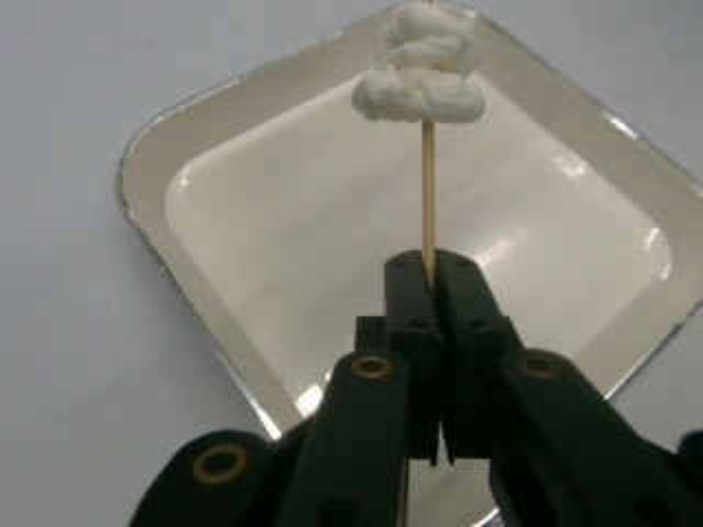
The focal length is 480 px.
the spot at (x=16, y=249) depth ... 15.4 cm.
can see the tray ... Yep.
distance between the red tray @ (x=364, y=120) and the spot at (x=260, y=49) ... Red tray not found.
